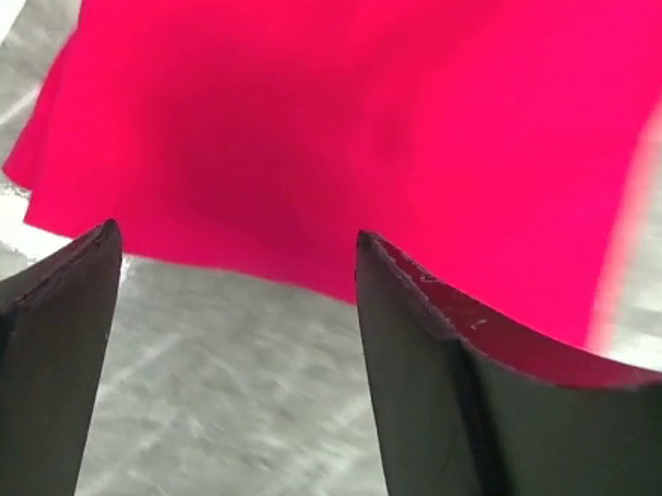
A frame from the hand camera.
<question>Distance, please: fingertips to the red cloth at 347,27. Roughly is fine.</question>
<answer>15 cm</answer>
